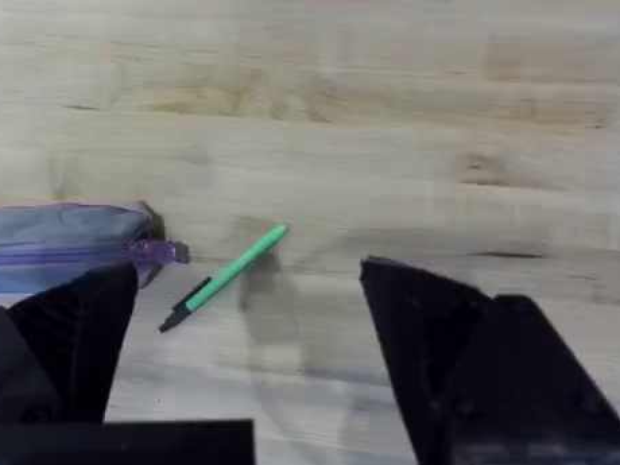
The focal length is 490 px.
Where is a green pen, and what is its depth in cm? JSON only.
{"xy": [214, 283], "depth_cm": 43.7}
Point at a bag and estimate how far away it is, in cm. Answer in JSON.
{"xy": [7, 250], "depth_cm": 36.4}
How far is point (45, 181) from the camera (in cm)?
47.0
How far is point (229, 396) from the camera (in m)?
0.44
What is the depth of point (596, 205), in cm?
40.8
